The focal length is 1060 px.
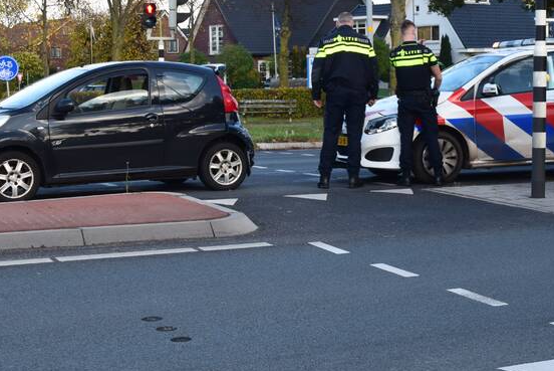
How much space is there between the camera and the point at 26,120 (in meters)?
11.5

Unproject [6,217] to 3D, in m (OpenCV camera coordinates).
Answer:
(-2.31, 0.27, 9.25)

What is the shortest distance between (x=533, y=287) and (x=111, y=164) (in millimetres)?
6237

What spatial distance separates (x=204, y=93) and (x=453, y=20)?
204ft

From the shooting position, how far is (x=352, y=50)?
1229 cm

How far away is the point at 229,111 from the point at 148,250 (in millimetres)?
4493

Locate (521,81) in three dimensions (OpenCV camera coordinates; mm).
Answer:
(3104, -1313, 13249)

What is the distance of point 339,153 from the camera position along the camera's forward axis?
13.0 m

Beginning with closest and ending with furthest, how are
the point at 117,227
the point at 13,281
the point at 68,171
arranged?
1. the point at 13,281
2. the point at 117,227
3. the point at 68,171

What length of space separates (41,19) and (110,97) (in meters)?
41.9

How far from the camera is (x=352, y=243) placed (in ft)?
28.8

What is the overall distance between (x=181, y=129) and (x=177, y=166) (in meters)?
0.44

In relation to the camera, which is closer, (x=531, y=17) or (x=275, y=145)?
(x=275, y=145)

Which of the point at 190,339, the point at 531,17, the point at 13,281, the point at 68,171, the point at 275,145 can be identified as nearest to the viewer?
the point at 190,339

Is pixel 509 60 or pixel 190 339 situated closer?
pixel 190 339

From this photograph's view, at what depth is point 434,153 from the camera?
12568 millimetres

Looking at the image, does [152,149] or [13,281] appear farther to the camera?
[152,149]

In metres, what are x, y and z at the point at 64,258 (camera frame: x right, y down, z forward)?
(-1.59, 0.55, 8.11)

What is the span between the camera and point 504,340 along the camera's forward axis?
5.66 metres

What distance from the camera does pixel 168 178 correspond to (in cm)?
1257

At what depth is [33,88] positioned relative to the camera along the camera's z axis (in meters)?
12.3

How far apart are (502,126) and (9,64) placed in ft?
73.7

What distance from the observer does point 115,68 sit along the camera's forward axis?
1224cm
